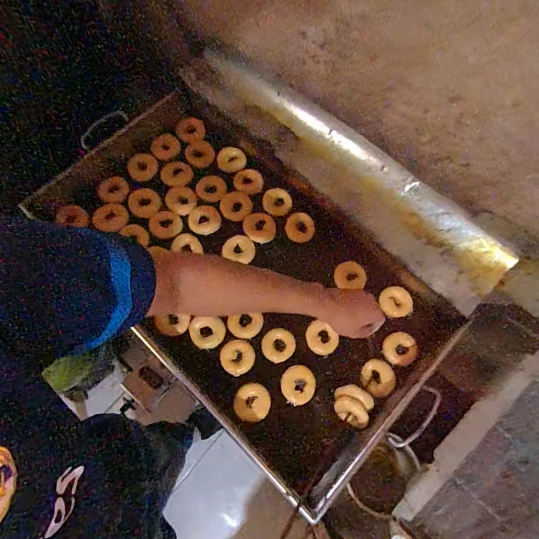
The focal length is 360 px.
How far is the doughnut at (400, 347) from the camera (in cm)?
76.1
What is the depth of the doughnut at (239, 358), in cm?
74.6
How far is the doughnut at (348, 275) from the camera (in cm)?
80.6
